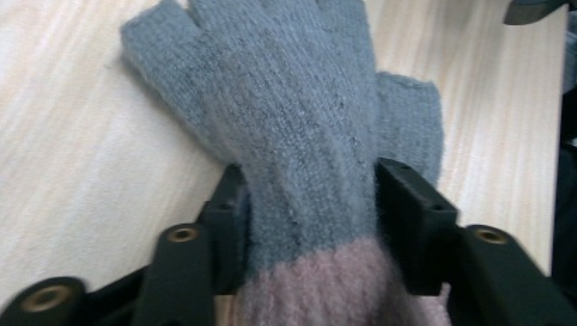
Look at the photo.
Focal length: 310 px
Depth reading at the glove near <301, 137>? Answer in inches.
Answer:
3.3
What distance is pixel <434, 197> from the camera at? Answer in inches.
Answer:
3.0
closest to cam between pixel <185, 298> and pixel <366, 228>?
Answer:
pixel <185, 298>
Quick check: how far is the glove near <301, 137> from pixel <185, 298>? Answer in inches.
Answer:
2.0
